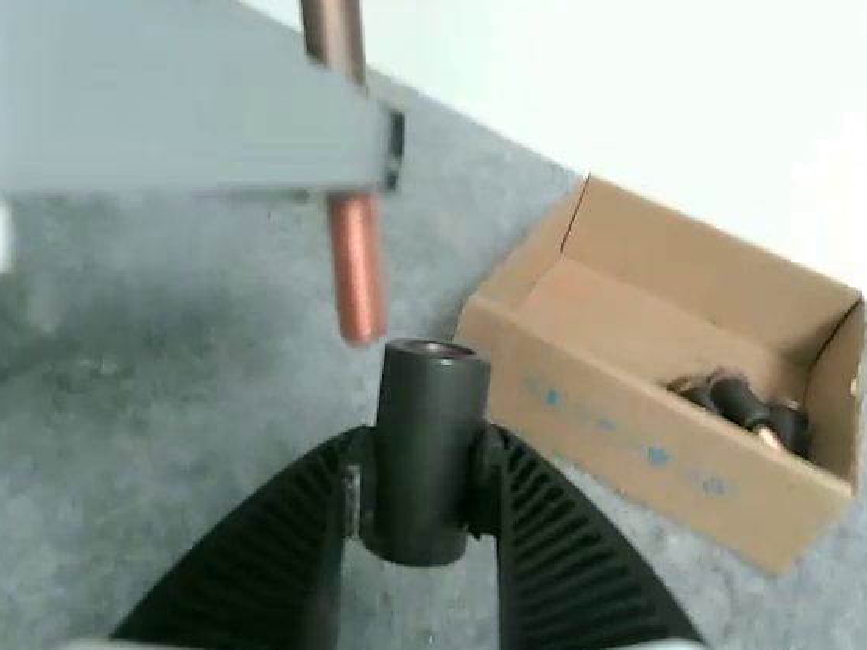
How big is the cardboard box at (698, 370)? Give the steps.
Real size ≈ 15.2 cm
Edges: (499, 266), (860, 455)
Size in the image = √((860 - 499)² + (455 - 266)²) = 407 px
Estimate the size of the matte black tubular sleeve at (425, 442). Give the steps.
Real size ≈ 3.6 cm
Edges: (407, 565), (440, 343)
Size in the image = √((440 - 407)² + (565 - 343)²) = 224 px
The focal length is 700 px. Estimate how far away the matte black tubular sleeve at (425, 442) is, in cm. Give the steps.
Depth = focal length × real size / size in the image = 700 × 3.6 / 224 = 11.2 cm
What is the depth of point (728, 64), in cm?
41.7
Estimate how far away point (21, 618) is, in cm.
19.7
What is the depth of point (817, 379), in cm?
34.7
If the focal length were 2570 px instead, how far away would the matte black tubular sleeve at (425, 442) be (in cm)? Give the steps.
Depth = focal length × real size / size in the image = 2570 × 3.6 / 224 = 41.3 cm
